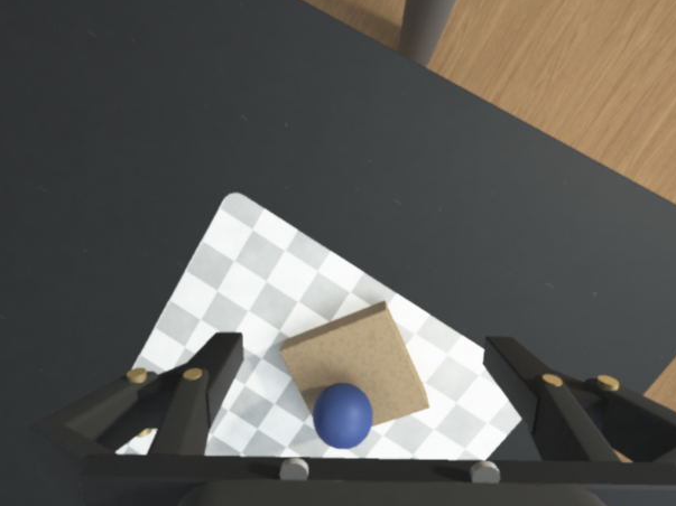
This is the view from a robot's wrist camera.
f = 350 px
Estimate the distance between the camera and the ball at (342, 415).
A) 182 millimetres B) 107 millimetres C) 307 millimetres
C
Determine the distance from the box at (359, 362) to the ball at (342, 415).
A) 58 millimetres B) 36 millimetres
A
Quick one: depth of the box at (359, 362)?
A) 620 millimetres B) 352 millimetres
B
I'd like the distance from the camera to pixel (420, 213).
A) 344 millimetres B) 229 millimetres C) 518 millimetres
A
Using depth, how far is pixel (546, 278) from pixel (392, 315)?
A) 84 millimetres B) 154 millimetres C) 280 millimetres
B
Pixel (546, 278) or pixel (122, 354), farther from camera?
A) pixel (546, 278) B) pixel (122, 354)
B
